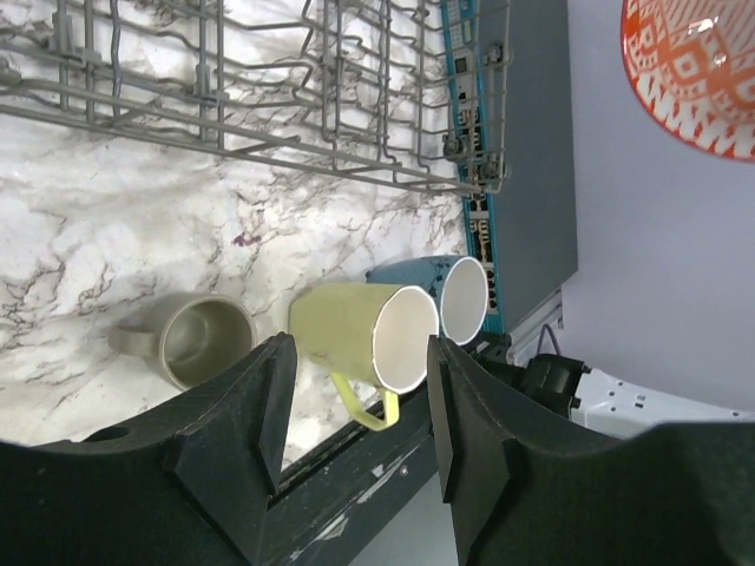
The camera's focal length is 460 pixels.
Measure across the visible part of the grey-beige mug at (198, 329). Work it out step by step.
True span ≈ 6.7 cm
Edge pixels: (147, 362), (241, 303)
Span in pixels = √((241 - 147)² + (362 - 303)²) = 111 px
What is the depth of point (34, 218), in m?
0.264
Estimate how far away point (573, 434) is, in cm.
7.2
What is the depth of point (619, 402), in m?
0.514
